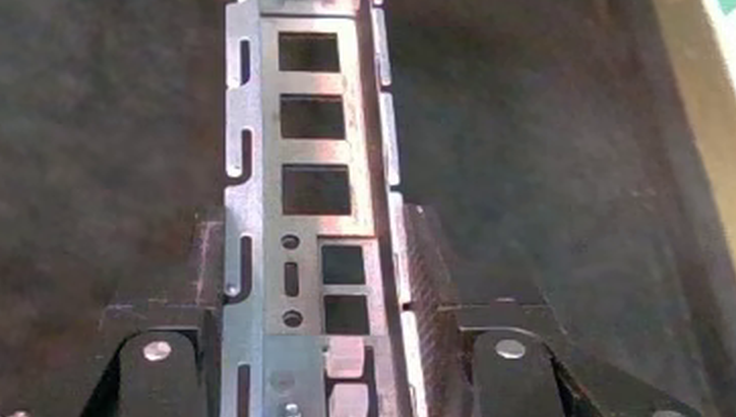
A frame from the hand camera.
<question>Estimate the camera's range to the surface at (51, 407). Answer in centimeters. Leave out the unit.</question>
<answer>10.4</answer>
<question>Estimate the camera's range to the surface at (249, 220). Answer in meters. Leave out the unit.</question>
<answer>0.160</answer>
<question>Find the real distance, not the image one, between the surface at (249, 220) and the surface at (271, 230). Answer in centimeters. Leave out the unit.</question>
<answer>0.5</answer>
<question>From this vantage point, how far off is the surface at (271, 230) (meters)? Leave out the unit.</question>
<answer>0.159</answer>
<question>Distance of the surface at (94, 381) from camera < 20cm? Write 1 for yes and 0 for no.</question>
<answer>1</answer>
